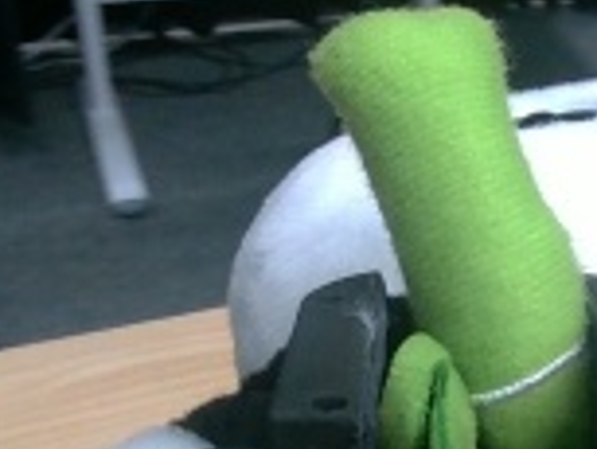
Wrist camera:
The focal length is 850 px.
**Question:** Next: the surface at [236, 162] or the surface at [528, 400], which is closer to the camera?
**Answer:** surface at [528, 400]

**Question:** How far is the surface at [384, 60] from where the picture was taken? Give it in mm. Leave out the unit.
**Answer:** 90

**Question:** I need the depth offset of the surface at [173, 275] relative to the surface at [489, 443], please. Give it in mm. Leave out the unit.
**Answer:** 1433

